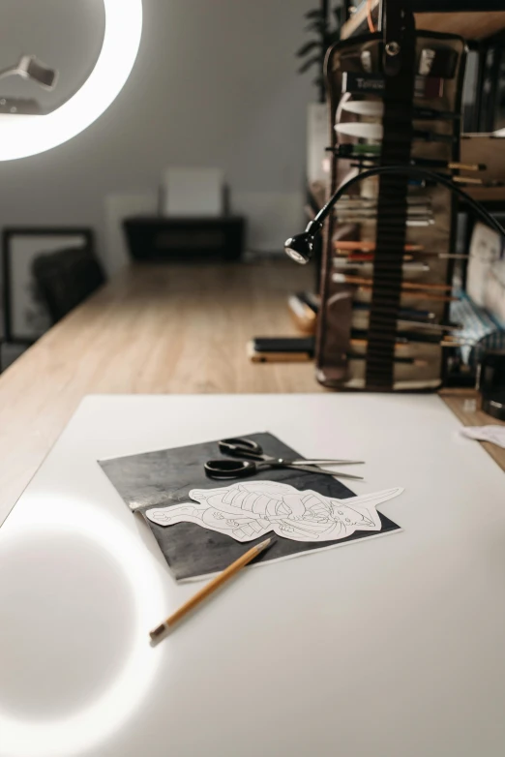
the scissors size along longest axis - 0.5 ft
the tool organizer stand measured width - 0.5 ft
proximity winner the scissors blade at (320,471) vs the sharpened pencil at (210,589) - the sharpened pencil
